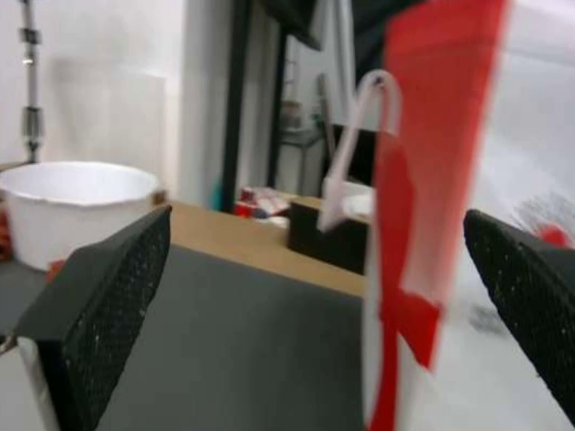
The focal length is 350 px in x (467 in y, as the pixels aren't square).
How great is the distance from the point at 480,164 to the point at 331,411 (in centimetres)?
26.1

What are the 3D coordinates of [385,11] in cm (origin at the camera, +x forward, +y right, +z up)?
(128.5, 36.2, 56.4)

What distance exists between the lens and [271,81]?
1.34 m

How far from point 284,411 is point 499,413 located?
0.696 ft

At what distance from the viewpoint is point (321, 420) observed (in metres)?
0.35

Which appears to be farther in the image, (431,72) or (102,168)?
(102,168)

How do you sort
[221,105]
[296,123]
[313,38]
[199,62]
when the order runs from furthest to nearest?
[296,123] → [313,38] → [221,105] → [199,62]

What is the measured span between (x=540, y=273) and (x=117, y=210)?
21.03 inches

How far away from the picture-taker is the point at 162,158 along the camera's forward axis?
0.86 meters

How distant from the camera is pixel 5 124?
984mm

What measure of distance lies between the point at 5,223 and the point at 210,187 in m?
0.57

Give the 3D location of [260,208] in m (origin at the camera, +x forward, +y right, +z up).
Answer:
(1.268, -0.097, 0.019)

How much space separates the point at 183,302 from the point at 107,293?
0.44 meters

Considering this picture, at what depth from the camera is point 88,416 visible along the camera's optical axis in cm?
7.4

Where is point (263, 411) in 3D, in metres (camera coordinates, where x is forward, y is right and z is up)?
(0.356, -0.024, -0.146)

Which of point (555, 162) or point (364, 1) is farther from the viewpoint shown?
point (364, 1)

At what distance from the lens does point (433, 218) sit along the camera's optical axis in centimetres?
20.5

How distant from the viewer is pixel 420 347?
20.3 cm

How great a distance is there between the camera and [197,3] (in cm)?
86.6

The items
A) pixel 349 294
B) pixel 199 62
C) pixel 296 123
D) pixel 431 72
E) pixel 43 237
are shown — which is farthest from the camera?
pixel 296 123

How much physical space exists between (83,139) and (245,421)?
2.749 ft

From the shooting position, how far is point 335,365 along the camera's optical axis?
1.418ft

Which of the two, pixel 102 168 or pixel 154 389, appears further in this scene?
pixel 102 168
